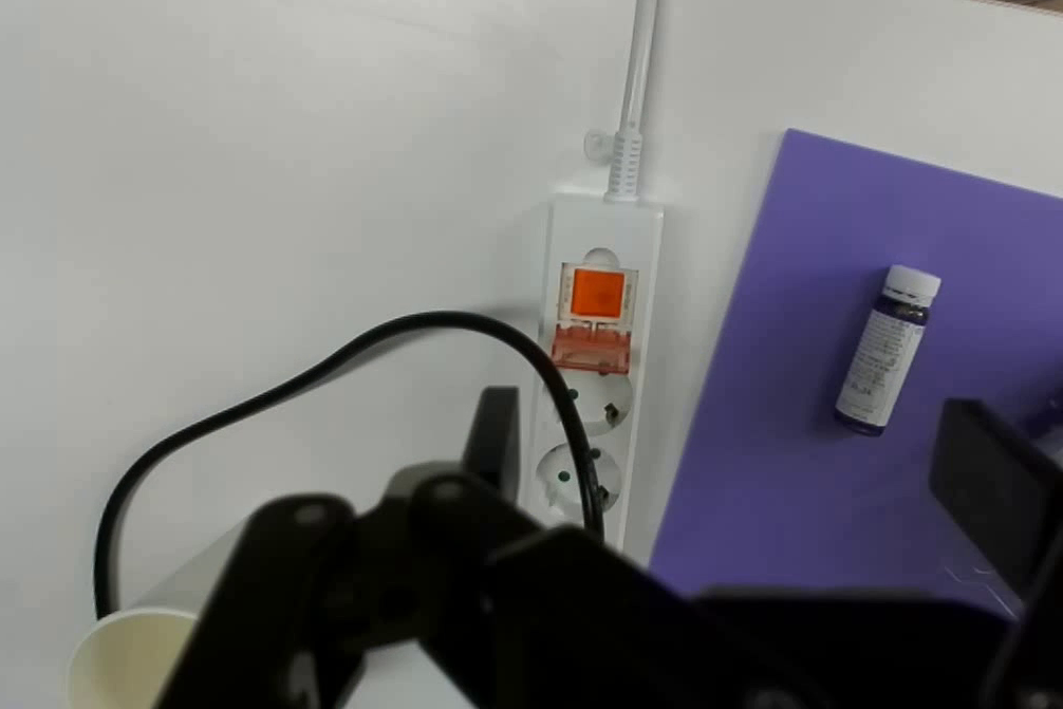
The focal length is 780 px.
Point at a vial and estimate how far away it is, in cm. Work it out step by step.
Position in the image: (893, 332)
Edge pixels: (855, 430), (917, 270)
Apparent size = sqrt((917 - 855)^2 + (430 - 270)^2) = 172 px
Actual size ≈ 7.8 cm
Depth = focal length * actual size / apparent size = 780 * 7.8 / 172 = 35.4 cm
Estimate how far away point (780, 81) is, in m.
0.34
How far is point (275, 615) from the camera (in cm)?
8.8
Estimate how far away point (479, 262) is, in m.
0.37
